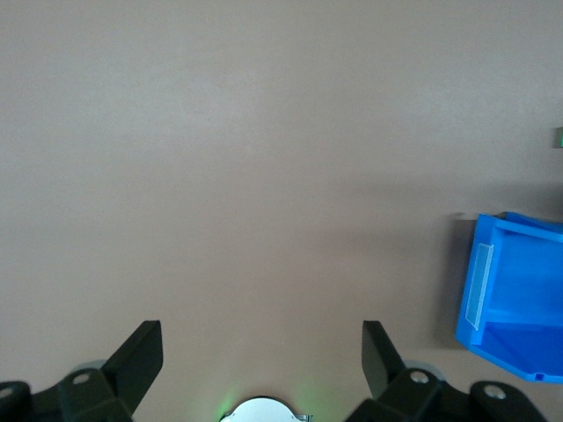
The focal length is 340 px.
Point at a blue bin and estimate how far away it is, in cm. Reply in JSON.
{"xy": [511, 314], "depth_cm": 65.3}
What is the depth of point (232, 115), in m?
0.603
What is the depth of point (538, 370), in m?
0.544
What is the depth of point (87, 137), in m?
0.623
